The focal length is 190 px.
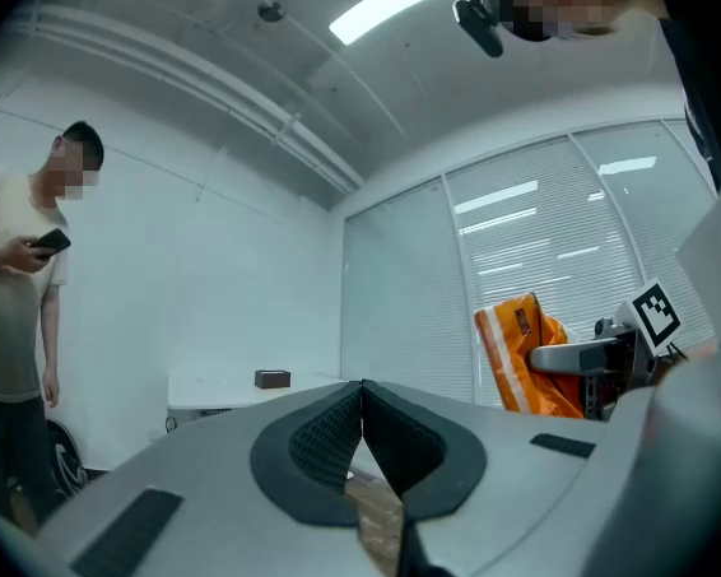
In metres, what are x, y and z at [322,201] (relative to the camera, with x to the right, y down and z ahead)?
(-0.526, -1.230, 2.547)

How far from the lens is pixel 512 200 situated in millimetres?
1170

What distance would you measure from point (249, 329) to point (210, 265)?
25.12 inches

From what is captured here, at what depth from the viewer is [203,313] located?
123.8cm

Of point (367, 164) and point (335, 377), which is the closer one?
point (335, 377)

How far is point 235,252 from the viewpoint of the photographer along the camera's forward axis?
4.976 ft

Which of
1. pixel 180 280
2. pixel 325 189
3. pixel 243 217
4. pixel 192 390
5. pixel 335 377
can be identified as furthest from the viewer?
pixel 325 189

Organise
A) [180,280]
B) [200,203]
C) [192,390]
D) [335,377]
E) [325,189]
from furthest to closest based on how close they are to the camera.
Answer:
1. [325,189]
2. [335,377]
3. [200,203]
4. [180,280]
5. [192,390]

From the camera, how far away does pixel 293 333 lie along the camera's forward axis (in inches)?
74.17

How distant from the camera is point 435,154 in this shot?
5.446 ft

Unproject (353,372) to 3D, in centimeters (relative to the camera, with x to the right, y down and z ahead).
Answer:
(-6.4, 82.3, 178.9)

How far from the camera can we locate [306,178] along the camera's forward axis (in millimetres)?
2363

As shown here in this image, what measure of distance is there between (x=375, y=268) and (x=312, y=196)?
4.649ft

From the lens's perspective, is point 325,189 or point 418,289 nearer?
point 418,289

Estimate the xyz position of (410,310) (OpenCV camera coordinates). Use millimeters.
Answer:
(417, 180, 1562)

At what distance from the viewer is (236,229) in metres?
1.547

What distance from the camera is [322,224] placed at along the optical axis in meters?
2.480

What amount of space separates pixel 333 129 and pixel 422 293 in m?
2.503

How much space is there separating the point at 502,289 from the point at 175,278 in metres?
2.364

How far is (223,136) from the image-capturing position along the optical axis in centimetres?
144.9

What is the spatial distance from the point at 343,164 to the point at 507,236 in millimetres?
1786

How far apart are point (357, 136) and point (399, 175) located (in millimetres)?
1031

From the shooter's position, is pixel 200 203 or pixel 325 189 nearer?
pixel 200 203
